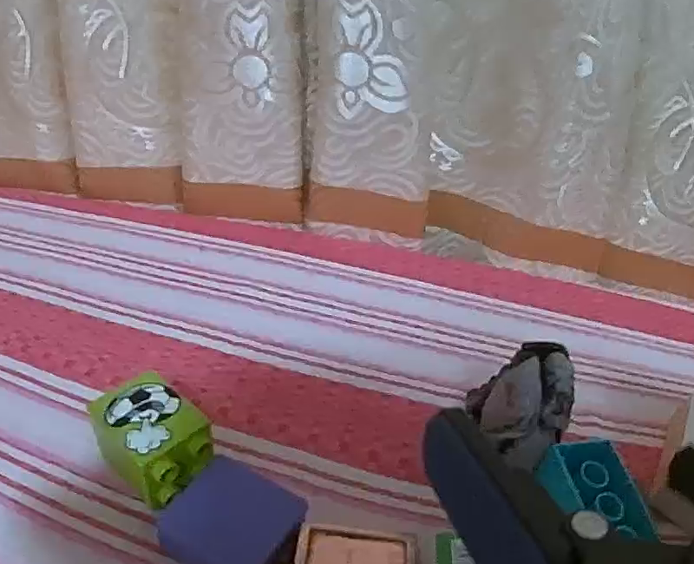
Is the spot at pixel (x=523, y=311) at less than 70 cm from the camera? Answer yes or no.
yes
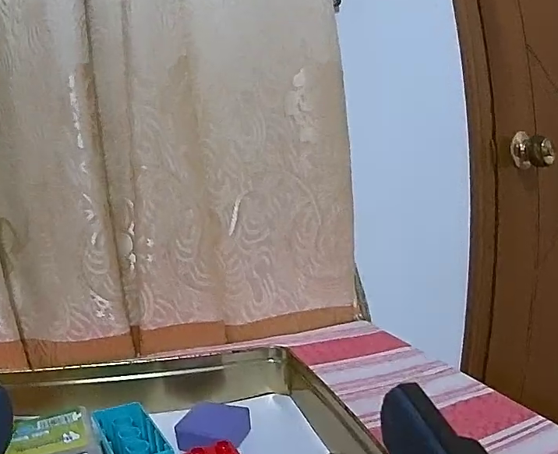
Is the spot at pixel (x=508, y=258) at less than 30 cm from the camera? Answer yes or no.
no
